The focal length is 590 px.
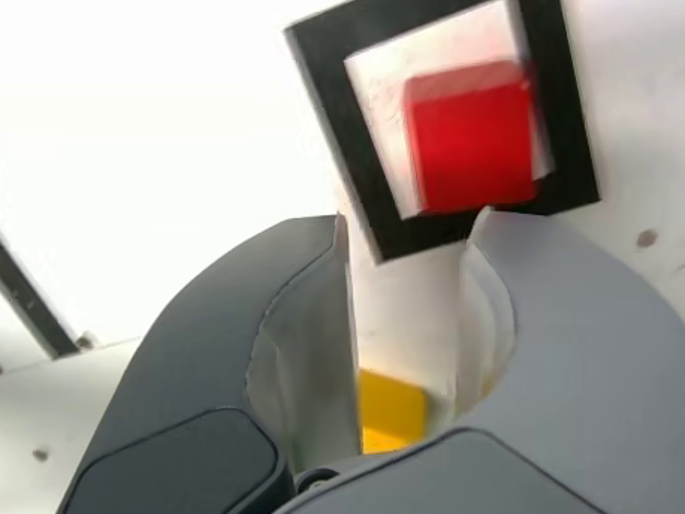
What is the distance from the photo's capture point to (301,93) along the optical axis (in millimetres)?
232

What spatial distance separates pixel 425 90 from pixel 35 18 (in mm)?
156

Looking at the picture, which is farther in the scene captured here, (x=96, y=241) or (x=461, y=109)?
(x=96, y=241)

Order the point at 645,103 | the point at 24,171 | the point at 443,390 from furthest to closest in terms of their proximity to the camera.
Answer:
the point at 443,390 → the point at 24,171 → the point at 645,103

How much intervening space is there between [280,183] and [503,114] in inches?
4.00

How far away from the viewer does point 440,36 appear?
0.22 meters

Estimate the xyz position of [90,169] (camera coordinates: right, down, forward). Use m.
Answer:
(-0.112, -0.039, 0.259)

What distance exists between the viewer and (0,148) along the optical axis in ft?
0.85

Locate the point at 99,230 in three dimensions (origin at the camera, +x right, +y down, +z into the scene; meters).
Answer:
(-0.114, -0.012, 0.274)

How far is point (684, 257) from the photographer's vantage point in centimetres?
24.6

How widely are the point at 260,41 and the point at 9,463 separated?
0.31 metres

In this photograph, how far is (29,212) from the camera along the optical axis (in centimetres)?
27.3

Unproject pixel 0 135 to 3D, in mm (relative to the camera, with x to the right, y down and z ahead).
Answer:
(-150, -54, 256)

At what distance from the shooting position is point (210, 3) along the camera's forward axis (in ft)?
0.72

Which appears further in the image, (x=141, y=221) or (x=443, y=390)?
(x=443, y=390)

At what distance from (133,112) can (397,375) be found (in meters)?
0.17

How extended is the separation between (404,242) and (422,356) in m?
0.06

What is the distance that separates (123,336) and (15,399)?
0.303 ft

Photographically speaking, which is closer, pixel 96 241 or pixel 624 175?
pixel 624 175

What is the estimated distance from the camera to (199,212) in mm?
263

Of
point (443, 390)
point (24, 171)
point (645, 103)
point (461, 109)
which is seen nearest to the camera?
point (461, 109)

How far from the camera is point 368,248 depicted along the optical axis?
26.1 cm

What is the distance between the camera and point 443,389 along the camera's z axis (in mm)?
294
